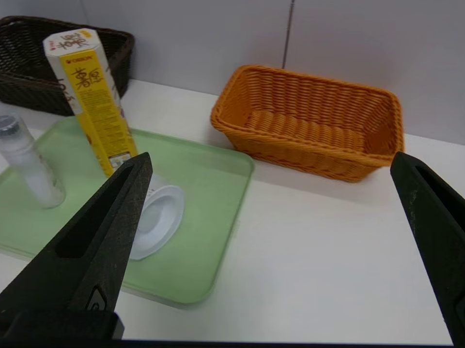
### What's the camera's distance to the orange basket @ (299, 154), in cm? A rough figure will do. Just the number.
49

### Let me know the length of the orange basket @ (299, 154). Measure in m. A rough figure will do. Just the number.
0.29

